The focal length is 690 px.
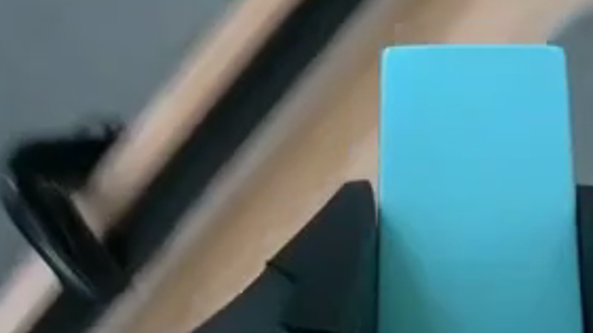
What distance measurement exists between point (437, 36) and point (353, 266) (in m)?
0.216

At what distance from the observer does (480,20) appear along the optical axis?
272 mm

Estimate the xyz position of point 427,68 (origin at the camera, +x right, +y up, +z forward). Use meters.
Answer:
(0.020, 0.015, 0.100)

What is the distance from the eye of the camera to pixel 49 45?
54.37 inches

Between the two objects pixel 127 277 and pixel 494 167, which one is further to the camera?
pixel 127 277

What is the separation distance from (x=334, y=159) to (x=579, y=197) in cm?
20.2

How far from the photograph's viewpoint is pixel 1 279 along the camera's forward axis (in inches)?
56.80

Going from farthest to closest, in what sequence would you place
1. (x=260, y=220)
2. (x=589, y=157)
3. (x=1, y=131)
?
(x=1, y=131)
(x=260, y=220)
(x=589, y=157)

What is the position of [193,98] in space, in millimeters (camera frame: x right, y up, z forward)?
(-42, 30, 305)

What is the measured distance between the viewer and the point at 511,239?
0.092 meters

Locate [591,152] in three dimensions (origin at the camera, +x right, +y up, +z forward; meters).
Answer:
(0.117, 0.005, 0.255)

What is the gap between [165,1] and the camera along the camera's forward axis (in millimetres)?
1295

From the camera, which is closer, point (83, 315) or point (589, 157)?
point (589, 157)

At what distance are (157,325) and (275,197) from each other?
0.259 ft

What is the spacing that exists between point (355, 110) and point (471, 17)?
6.3 centimetres

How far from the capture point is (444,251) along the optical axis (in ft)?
0.305

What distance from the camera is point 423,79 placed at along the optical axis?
10.0cm

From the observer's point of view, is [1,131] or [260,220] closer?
[260,220]

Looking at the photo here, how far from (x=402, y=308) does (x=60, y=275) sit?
231mm

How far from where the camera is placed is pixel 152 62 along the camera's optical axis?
51.55 inches

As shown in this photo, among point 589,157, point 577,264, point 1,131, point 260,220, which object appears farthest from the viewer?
point 1,131

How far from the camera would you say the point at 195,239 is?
1.045ft

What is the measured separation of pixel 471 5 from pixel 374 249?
0.208 metres
